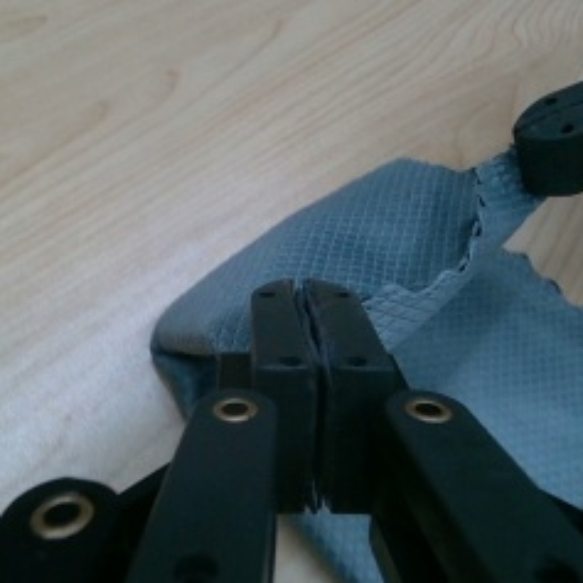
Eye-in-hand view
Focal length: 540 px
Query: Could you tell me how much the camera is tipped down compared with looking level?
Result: Approx. 55 deg.
